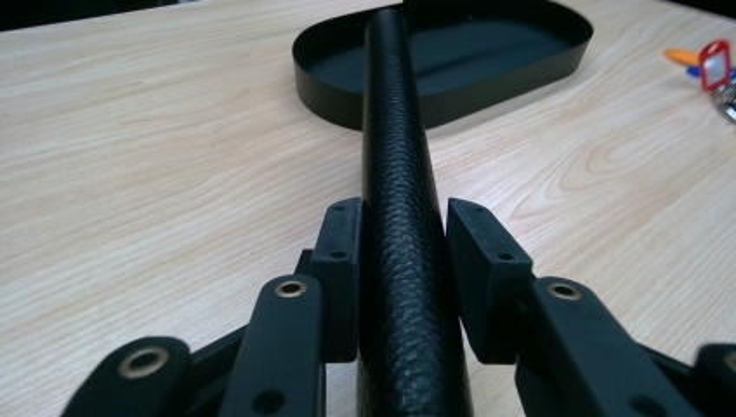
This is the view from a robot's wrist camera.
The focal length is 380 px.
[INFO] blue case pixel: No blue case in view
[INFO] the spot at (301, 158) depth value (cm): 25.2
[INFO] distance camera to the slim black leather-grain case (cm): 9.8
